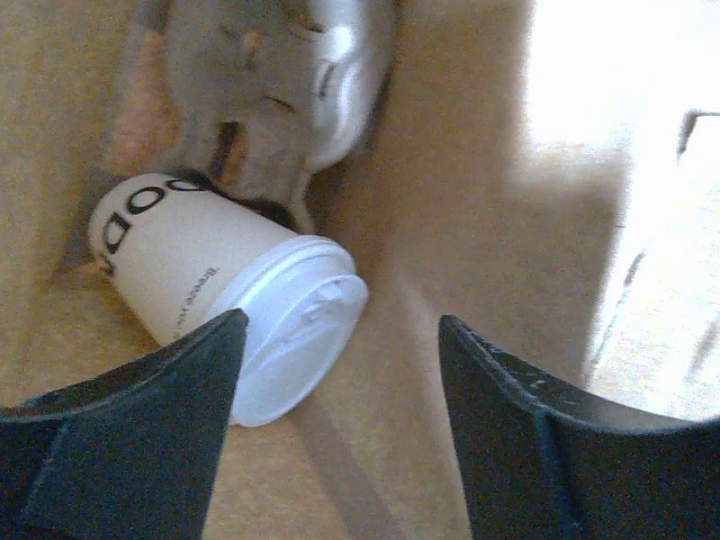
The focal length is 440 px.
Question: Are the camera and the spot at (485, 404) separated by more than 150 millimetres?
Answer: No

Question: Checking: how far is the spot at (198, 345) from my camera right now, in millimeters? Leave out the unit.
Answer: 111

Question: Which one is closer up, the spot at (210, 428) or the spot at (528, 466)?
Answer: spot at (528, 466)

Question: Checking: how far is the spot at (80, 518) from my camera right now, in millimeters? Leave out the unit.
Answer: 67

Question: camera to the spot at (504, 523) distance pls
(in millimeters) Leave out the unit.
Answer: 86

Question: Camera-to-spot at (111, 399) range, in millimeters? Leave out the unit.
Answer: 76

